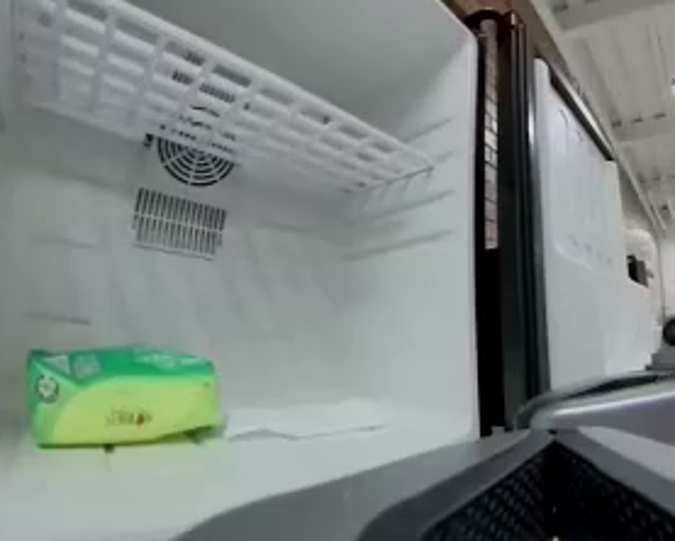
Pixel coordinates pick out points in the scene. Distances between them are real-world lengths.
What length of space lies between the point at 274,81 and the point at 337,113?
2.16 inches

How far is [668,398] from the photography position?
0.102 metres

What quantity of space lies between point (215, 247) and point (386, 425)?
0.767 ft

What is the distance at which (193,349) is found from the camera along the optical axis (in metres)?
0.376

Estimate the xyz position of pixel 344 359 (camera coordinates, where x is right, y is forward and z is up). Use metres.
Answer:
(0.005, 0.424, -0.097)

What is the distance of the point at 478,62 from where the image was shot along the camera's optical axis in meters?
0.335

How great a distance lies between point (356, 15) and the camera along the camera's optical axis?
33.8 cm

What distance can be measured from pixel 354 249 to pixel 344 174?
0.084 meters

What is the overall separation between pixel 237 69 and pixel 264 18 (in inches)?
5.89

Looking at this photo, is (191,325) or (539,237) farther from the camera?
(191,325)

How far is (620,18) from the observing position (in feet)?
4.777

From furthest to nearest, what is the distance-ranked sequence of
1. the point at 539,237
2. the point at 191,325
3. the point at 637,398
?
the point at 191,325 → the point at 539,237 → the point at 637,398

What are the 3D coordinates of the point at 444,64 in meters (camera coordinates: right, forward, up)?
(0.096, 0.358, 0.222)

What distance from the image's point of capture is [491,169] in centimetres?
31.1

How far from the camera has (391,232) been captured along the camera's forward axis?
38.4 centimetres

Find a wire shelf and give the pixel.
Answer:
(201, 86)

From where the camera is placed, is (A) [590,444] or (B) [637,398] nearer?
(A) [590,444]

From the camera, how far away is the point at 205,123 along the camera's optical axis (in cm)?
32.8
